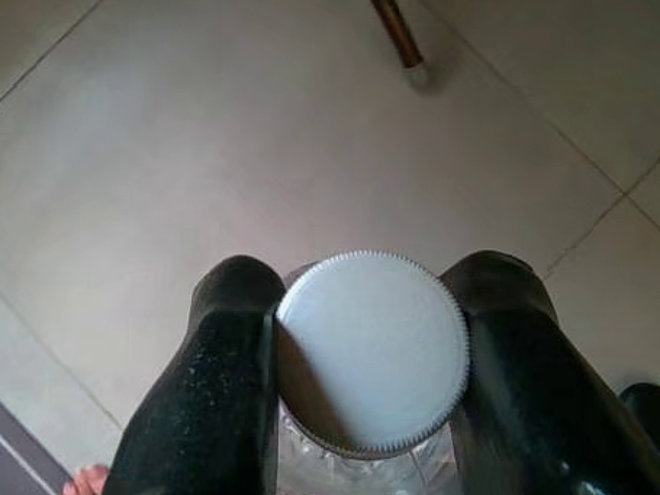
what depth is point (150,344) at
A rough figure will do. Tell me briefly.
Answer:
Point (150,344) is at a depth of 66 centimetres.
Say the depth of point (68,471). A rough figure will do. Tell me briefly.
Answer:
Point (68,471) appears at a camera distance of 67 centimetres.
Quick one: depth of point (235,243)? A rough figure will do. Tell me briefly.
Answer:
By my estimate, point (235,243) is 65 centimetres from the camera.
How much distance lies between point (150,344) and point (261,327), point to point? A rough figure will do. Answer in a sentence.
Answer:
The vector from point (150,344) to point (261,327) has a length of 62 centimetres.
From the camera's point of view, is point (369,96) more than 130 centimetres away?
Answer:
Nope.
